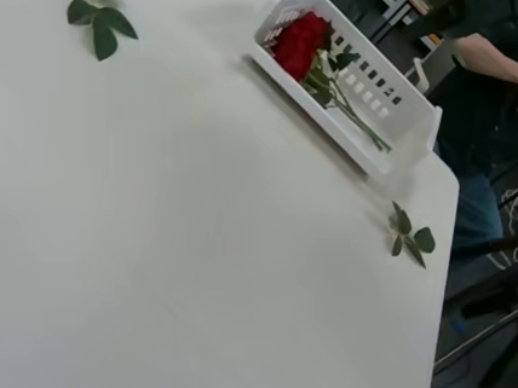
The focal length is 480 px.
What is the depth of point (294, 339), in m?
0.49
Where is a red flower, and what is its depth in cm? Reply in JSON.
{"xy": [297, 46], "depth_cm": 83.0}
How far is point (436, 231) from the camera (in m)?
0.89
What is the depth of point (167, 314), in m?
0.42
